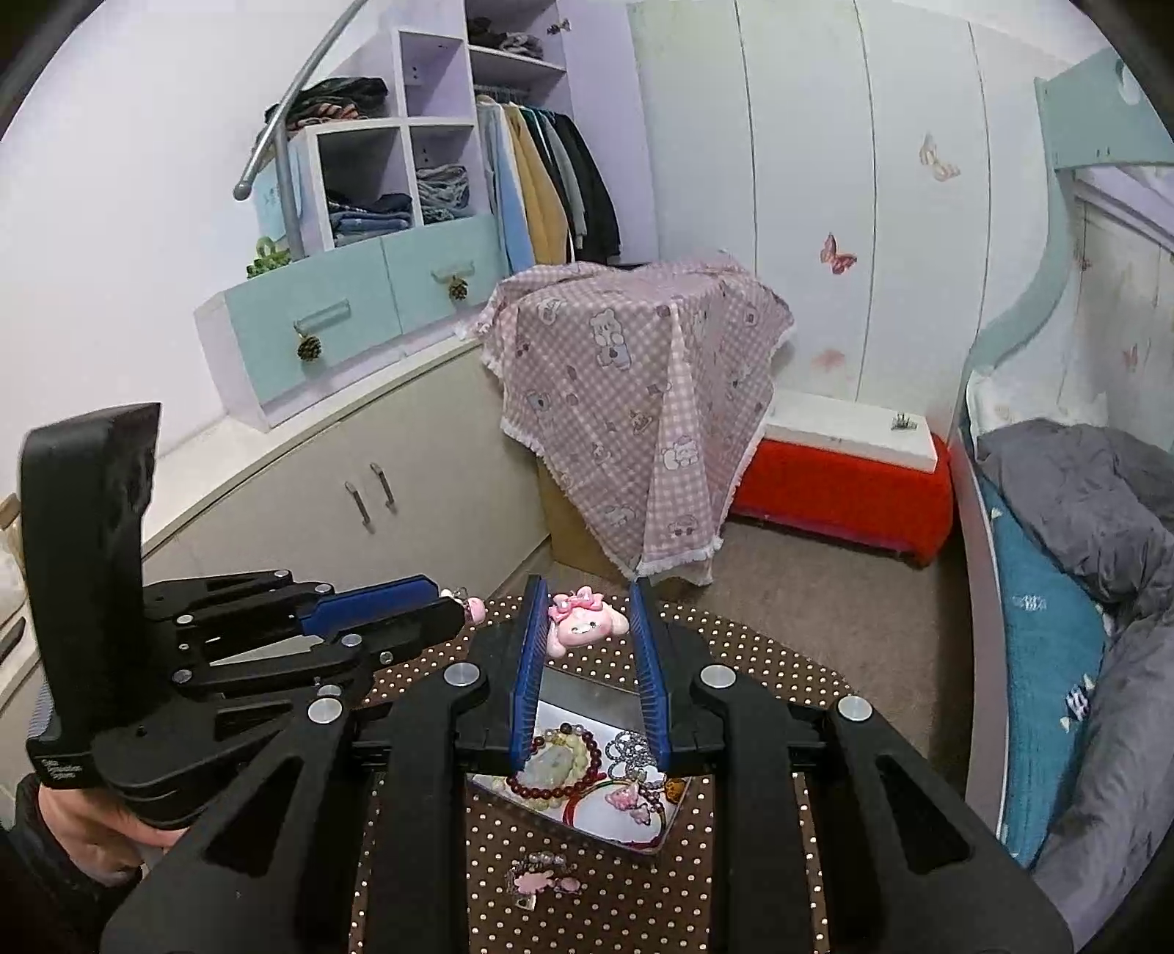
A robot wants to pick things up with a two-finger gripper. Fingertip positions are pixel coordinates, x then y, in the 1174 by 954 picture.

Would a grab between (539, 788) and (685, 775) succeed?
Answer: No

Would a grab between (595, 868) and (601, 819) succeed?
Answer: Yes

